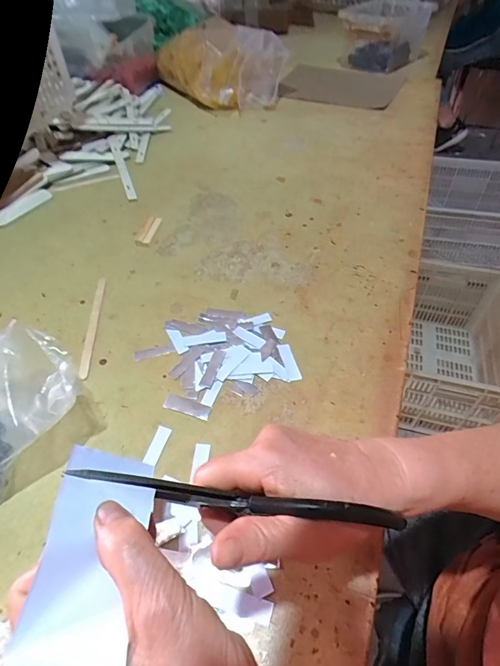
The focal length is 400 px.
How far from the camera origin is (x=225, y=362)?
1.380 ft

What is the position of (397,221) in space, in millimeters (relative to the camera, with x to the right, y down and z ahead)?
(214, -161, 581)

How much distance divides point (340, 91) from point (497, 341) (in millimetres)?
813

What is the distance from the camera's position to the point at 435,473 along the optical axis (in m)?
0.247

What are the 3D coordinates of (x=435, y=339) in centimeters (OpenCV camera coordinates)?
(64.3, 2.2, 139.5)

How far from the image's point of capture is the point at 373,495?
0.739ft

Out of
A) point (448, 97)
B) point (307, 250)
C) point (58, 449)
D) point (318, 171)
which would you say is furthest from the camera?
point (448, 97)

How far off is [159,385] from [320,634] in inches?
9.71

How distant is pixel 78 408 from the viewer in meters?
0.390

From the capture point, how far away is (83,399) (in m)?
0.397

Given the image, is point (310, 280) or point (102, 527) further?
point (310, 280)

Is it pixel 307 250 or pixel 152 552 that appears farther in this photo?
pixel 307 250

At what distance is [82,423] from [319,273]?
1.062 feet

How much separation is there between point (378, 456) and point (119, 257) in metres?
0.433

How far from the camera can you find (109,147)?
73.4 cm

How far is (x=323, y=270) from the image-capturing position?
51.5cm

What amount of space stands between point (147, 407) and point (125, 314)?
0.440ft

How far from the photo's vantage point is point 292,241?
561mm

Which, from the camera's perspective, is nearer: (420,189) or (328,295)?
(328,295)

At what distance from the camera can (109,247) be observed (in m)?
0.562

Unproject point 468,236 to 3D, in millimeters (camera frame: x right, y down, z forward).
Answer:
(790, -350, 1456)

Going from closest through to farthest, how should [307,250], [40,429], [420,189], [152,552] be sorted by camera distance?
[152,552] < [40,429] < [307,250] < [420,189]

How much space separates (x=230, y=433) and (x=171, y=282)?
0.226 metres
